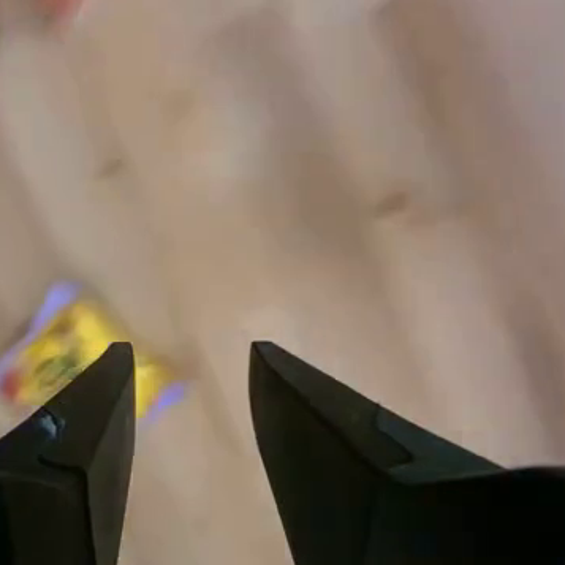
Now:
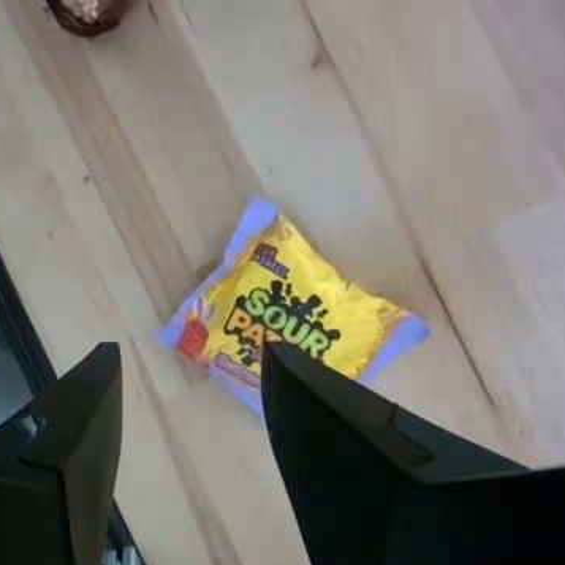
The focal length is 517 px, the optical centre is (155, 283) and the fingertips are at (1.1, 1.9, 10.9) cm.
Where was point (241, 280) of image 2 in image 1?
[47, 346]
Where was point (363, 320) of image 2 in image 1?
[143, 379]
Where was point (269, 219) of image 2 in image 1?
[72, 298]
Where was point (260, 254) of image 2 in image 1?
[63, 327]
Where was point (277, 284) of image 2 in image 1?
[76, 350]
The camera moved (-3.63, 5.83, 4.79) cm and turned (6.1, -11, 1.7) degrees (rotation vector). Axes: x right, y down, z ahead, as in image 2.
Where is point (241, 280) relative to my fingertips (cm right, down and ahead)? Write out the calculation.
Match in image 1: (47, 346)
Lens distortion: small
Corrected for the turn = (47, 346) rotated by (-6.1, 11, -1.7) degrees = (150, 403)
Disparity in y = 403 - 280 = 123 px
Pixels from centre = 403 - 283 = 120 px
Depth = (focal length * move down - pixels from centre * move ahead) / disparity = (517 * 5.83 - 120 * 4.79) / 123 = (3014.11 - 574.8) / 123 = 2439.31 / 123 = 19.8 cm
Right of the camera = (x - centre x) * depth / focal length = (241 - 155) * 19.8 / 517 = 3.3 cm
Down from the camera = (y - centre y) * depth / focal length = (280 - 283) * 19.8 / 517 = -0.1 cm
Offset = (right, down, depth) - fingertips = (3.3, -0.1, 19.8) - (1.1, 1.9, 10.9) = (2.2, -2.0, 8.9) cm
Is that point where the fingertips would close? no
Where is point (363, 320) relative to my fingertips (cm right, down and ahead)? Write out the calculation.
Match in image 1: (143, 379)
Lens distortion: small
Corrected for the turn = (143, 379) rotated by (-6.1, 11, -1.7) degrees = (248, 438)
Disparity in y = 438 - 320 = 118 px
Pixels from centre = 438 - 283 = 155 px
Depth = (focal length * move down - pixels from centre * move ahead) / disparity = (517 * 5.83 - 155 * 4.79) / 118 = (3014.11 - 742.45) / 118 = 2271.66 / 118 = 19.3 cm
Right of the camera = (x - centre x) * depth / focal length = (363 - 155) * 19.3 / 517 = 7.8 cm
Down from the camera = (y - centre y) * depth / focal length = (320 - 283) * 19.3 / 517 = 1.4 cm
Offset = (right, down, depth) - fingertips = (7.8, 1.4, 19.3) - (1.1, 1.9, 10.9) = (6.7, -0.5, 8.4) cm
Is that point where the fingertips would close? no
